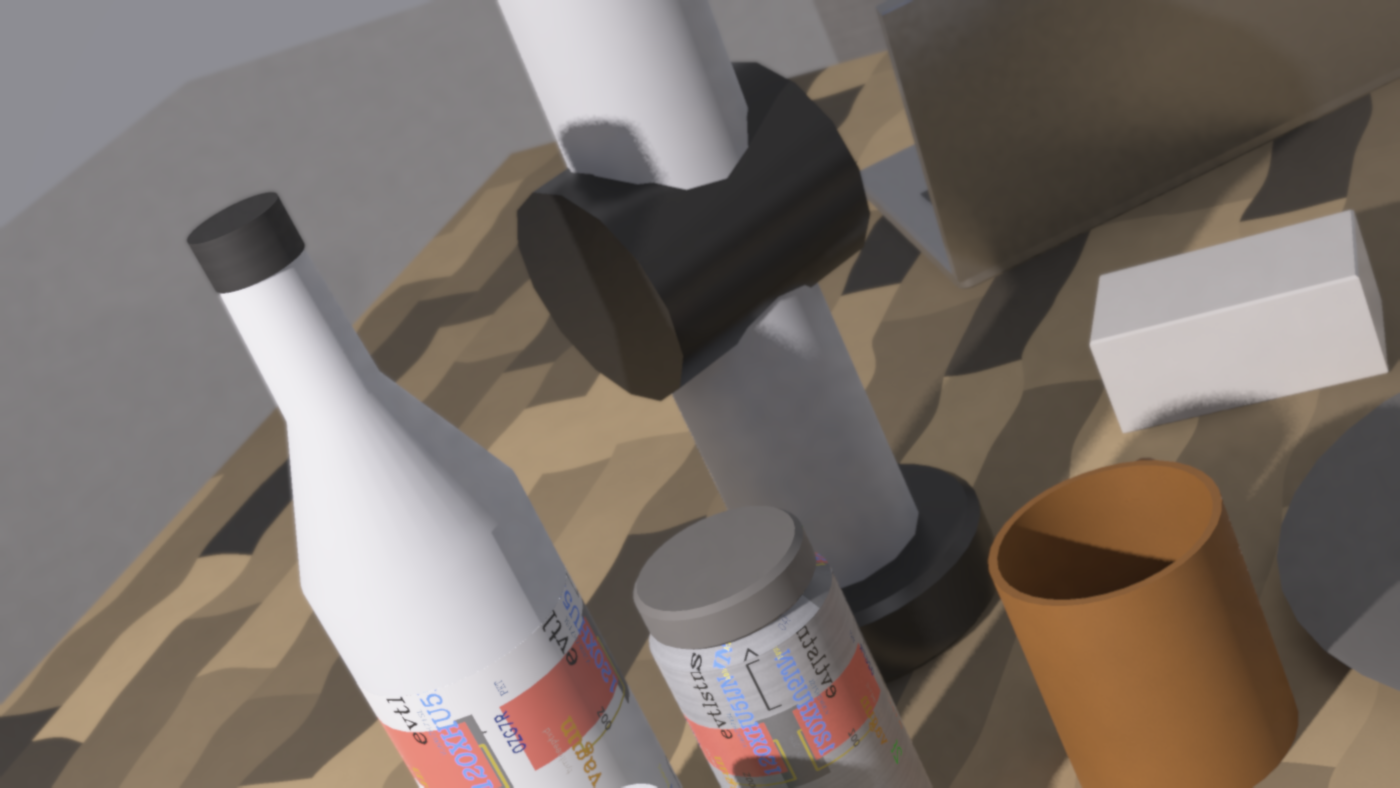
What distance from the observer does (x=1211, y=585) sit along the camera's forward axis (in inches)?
25.15

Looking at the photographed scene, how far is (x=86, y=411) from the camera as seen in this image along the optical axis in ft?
13.263

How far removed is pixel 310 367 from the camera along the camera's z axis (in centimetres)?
60.3

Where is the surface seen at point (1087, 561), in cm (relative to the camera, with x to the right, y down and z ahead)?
(13.5, 5.8, 71.0)

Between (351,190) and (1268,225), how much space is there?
382.3cm

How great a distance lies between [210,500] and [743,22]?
3393 mm

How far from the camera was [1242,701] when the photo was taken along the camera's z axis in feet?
2.148

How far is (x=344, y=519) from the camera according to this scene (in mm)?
612

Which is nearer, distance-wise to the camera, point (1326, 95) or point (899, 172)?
point (1326, 95)

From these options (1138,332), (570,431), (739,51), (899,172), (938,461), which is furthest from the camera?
(739,51)

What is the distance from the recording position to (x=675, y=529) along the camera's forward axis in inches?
38.62

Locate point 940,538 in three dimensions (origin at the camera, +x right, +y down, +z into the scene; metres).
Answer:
(0.095, 0.057, 0.807)

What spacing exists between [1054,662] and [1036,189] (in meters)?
0.436

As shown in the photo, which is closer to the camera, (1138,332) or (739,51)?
(1138,332)

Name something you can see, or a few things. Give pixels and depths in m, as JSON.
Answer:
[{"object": "block", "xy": [1239, 323], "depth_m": 0.846}, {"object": "laptop", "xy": [1098, 108], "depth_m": 1.020}]

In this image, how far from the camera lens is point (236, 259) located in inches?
23.14

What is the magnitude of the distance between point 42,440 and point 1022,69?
10.997 feet

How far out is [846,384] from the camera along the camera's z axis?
78.7 centimetres
